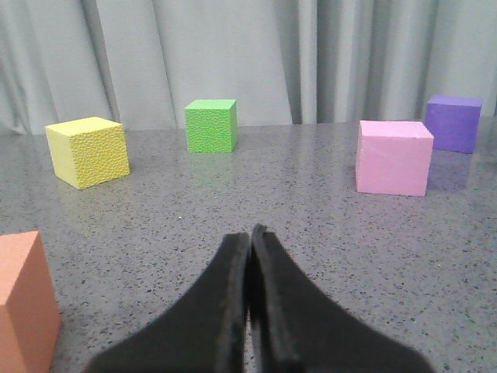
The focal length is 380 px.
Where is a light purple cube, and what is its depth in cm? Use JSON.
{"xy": [453, 116], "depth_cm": 47.7}
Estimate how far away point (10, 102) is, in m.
0.618
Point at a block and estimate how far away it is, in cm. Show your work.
Pixel: (88, 151)
Opposite edges: (52, 159), (126, 145)
Size in pixels = √((126 - 52)² + (159 - 145)²) = 75 px
Actual size ≈ 8.3 cm
Distance from the camera = focal length · actual size / size in pixels = 380 · 8.3 / 75 = 42.1 cm
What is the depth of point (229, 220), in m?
0.331
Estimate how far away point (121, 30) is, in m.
0.570
